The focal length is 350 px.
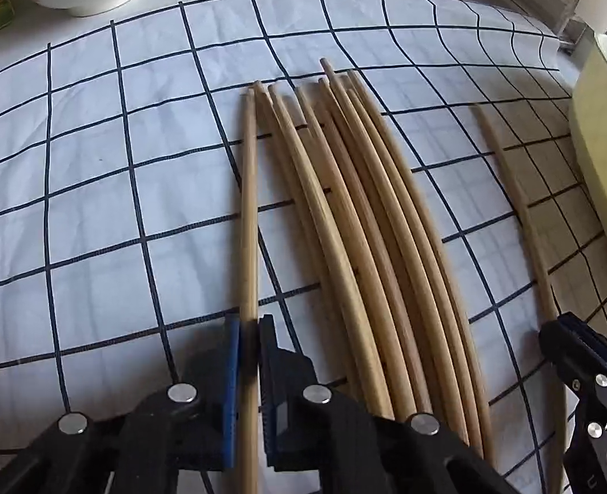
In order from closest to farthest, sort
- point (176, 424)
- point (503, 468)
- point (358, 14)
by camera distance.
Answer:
point (176, 424) < point (503, 468) < point (358, 14)

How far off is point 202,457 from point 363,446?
34 millimetres

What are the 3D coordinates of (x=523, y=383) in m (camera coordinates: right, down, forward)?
(0.108, 0.064, 0.134)

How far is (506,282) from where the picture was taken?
0.154 metres

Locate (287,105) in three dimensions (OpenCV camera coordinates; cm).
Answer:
(-0.7, -7.5, 17.5)

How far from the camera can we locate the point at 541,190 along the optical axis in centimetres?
18.4

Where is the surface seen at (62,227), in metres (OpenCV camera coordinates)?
(-0.108, -0.008, 0.131)

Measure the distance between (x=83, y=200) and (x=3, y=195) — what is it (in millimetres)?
54

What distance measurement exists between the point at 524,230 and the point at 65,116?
10.46 inches

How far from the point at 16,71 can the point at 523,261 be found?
1.071ft

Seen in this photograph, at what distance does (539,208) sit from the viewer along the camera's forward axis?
0.178 meters

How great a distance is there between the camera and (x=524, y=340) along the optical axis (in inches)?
5.62

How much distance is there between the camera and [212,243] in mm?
139

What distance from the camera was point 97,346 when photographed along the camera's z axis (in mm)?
115

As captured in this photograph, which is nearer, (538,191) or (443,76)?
(538,191)

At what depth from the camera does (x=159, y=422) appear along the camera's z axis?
0.213 feet

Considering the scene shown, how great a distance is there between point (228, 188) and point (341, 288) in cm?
6.6

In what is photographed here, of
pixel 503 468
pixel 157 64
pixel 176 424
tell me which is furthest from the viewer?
pixel 157 64

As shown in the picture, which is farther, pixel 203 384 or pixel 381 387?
pixel 381 387

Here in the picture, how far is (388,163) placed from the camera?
163 millimetres

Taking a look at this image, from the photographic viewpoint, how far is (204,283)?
13.2 cm

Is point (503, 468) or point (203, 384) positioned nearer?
point (203, 384)

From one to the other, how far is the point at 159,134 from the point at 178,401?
13.2 cm
